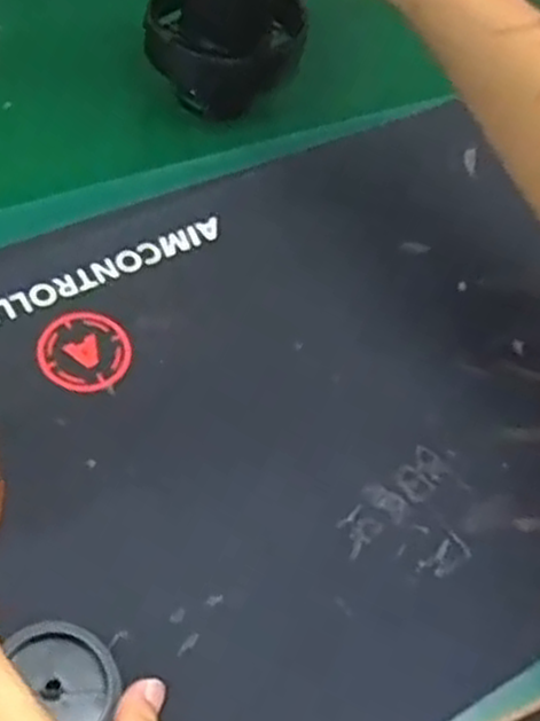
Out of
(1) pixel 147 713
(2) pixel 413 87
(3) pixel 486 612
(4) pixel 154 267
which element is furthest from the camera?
(2) pixel 413 87

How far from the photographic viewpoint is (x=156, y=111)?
57.8cm

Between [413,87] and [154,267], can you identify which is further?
[413,87]

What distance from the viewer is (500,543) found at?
435 mm

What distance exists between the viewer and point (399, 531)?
1.431 ft

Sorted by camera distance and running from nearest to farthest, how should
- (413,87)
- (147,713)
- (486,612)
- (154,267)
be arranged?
(147,713)
(486,612)
(154,267)
(413,87)

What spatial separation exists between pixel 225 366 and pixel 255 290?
52mm

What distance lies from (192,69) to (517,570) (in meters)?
0.33

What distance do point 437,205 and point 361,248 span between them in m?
0.06

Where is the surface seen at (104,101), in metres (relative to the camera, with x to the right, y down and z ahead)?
(-0.110, -0.172, 0.579)

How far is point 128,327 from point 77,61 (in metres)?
0.23

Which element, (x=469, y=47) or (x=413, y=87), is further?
(x=413, y=87)

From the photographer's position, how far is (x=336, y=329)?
0.50m

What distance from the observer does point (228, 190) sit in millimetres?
525

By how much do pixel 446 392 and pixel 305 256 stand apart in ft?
0.37

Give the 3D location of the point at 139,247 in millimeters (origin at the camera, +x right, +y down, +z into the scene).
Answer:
(-74, -64, 492)

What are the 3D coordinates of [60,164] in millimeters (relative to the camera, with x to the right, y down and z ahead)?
(-131, -122, 537)

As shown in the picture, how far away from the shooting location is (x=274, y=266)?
0.51 meters

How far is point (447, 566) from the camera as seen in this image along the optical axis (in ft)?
1.41

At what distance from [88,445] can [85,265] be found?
10.7 centimetres

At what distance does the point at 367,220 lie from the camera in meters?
0.55

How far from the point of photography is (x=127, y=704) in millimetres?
342
